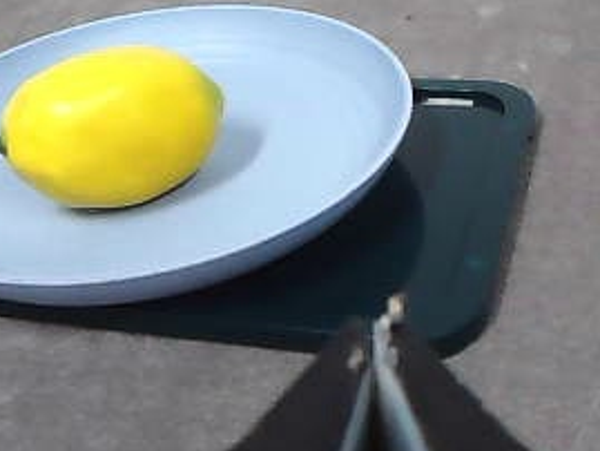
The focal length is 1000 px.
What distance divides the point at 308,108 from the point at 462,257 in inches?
4.24

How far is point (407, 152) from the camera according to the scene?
391 mm

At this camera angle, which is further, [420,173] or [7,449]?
[420,173]

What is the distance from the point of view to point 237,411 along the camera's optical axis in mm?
298

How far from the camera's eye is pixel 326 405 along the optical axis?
0.344 ft

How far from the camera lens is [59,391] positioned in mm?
315

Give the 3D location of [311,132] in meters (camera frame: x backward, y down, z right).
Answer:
(-0.395, -0.036, 0.004)

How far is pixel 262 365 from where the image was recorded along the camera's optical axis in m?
0.31

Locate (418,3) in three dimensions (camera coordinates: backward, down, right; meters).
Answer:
(-0.511, -0.115, 0.061)

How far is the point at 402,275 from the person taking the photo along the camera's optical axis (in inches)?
13.01

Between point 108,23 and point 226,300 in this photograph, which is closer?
point 226,300

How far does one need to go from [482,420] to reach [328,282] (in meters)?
0.23

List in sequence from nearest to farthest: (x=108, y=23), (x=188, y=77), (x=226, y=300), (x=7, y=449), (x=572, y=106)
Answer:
(x=7, y=449)
(x=226, y=300)
(x=188, y=77)
(x=572, y=106)
(x=108, y=23)

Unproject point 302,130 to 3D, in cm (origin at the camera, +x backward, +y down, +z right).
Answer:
(-39.6, -3.7, 0.1)

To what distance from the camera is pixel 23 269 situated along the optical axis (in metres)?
0.35

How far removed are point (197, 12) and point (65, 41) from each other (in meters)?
0.06

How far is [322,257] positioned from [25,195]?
121 mm

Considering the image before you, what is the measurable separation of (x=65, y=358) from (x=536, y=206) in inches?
6.63

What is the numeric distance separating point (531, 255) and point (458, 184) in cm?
4.5

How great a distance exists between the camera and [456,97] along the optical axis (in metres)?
0.42

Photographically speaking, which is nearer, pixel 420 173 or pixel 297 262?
pixel 297 262

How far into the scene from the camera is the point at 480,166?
1.230 ft

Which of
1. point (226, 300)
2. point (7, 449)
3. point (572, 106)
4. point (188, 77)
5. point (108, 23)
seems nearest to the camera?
point (7, 449)
